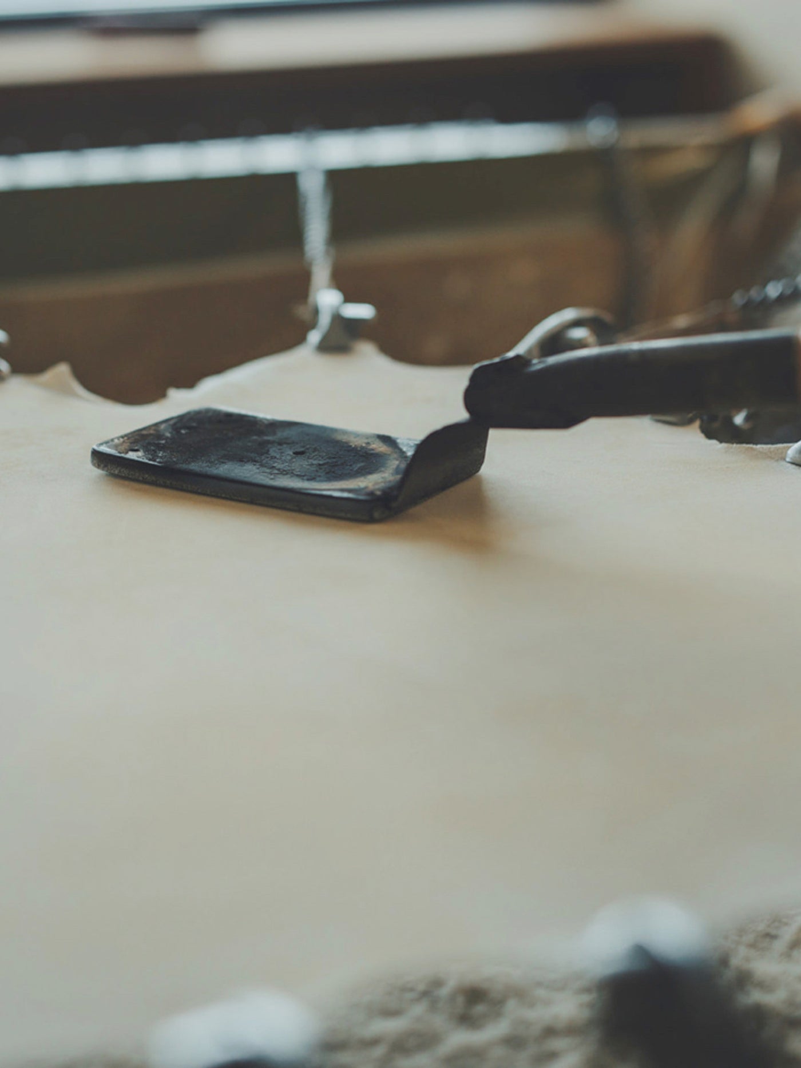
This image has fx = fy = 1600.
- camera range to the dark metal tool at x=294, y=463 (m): 0.418
